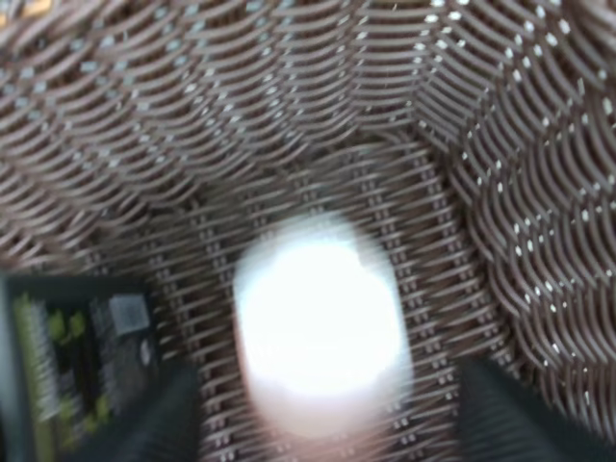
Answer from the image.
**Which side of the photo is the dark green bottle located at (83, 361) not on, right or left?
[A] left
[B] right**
[B]

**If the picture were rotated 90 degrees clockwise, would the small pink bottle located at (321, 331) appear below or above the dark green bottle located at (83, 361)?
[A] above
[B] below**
[B]

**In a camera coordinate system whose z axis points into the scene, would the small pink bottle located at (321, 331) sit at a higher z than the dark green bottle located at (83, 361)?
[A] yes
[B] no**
[A]

